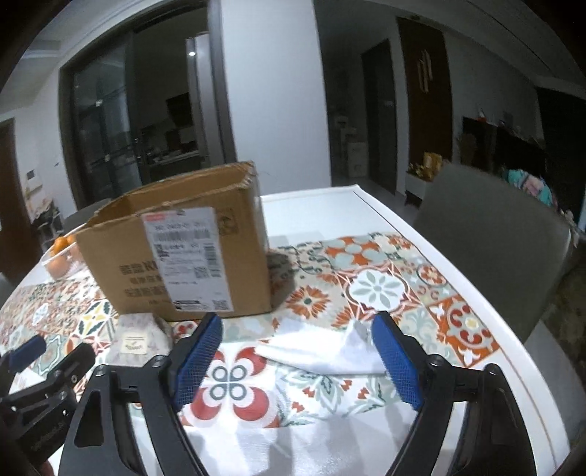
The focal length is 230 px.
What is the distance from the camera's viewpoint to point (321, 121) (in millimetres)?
1237

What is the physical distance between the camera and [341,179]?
11.025ft

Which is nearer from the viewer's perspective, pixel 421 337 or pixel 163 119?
pixel 421 337

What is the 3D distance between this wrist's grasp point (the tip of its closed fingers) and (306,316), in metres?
0.128

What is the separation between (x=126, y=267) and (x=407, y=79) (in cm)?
269.5

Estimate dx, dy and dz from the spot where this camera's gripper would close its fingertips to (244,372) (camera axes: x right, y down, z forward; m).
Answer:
(-0.051, 0.080, 0.064)

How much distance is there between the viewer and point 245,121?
1191mm

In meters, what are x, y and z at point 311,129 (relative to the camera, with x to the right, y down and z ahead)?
(0.093, -0.766, 1.261)

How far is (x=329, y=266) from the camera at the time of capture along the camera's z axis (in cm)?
32.9

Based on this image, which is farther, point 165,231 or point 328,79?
point 328,79

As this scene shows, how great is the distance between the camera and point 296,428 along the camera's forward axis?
143 mm

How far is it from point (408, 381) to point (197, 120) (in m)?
1.811

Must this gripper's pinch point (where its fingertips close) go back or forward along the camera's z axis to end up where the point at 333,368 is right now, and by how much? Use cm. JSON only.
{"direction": "forward", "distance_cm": 5.2}

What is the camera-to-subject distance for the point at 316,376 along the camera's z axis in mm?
186

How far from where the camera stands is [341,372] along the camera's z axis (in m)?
0.180

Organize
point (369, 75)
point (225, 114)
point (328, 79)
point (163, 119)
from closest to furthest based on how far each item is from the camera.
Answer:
point (225, 114) < point (369, 75) < point (163, 119) < point (328, 79)

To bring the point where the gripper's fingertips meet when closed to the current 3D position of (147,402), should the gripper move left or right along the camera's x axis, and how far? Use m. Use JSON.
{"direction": "left", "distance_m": 0.047}

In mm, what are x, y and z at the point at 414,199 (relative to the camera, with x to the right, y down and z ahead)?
(1307, -588, 2221)

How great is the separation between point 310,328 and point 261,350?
6.1cm

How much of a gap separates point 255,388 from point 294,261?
0.674 feet

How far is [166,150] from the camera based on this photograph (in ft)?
9.945

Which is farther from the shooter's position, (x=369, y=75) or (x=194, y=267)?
(x=369, y=75)

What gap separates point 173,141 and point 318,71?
2.973 meters

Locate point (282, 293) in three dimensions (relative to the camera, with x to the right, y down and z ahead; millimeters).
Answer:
(-18, 53, 288)

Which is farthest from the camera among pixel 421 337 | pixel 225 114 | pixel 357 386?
pixel 225 114

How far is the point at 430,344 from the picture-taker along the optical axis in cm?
19.2

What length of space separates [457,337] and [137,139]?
190.1 cm
